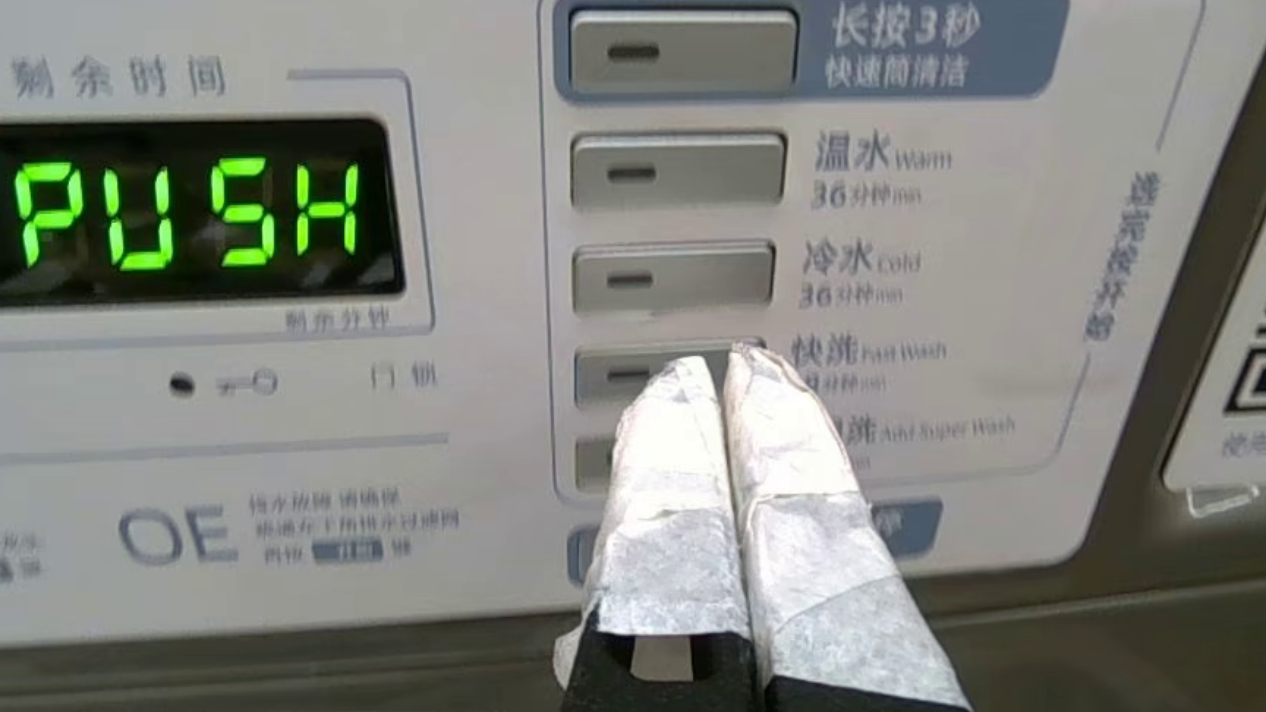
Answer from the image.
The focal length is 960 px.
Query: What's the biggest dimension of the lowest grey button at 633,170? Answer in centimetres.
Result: 2.9 centimetres
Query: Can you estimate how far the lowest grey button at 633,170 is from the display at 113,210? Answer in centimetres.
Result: 6.9 centimetres
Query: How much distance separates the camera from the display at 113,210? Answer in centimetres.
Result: 12.7 centimetres
